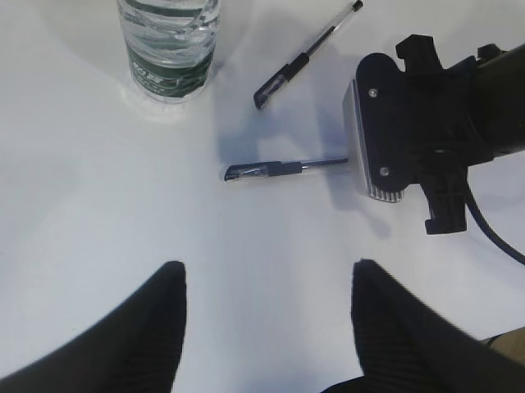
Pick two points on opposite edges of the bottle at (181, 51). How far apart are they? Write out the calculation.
Real span: about 5.4 cm
Edges: (128, 51), (213, 51)
Span in the image = 213 - 128 = 85 px
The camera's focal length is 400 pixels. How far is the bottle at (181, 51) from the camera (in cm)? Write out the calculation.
Depth = focal length * real span / span in the image = 400 * 5.4 / 85 = 25.4 cm
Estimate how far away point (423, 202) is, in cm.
38.3
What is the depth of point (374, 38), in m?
0.395
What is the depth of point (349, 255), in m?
0.357
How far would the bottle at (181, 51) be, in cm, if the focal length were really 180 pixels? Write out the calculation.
Depth = focal length * real span / span in the image = 180 * 5.4 / 85 = 11.4 cm
